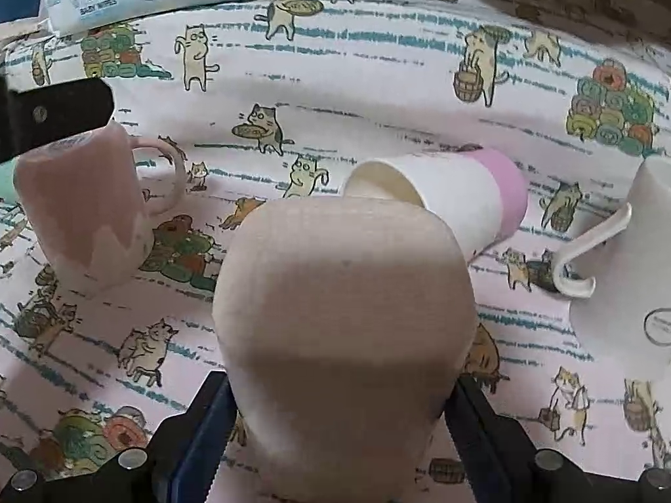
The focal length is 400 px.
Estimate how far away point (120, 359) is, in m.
0.195
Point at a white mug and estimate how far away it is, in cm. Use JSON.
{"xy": [663, 265], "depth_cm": 15.1}
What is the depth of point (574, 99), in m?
0.214
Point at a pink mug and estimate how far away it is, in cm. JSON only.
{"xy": [86, 213], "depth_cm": 20.0}
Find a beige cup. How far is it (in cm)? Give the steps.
Location: (345, 331)
Edges: (225, 366), (474, 331)
Apparent size = sqrt((474 - 225)^2 + (366 - 331)^2) = 251 px
Actual size ≈ 6.0 cm
Depth = focal length * actual size / apparent size = 400 * 6.0 / 251 = 9.6 cm
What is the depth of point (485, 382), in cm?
19.5
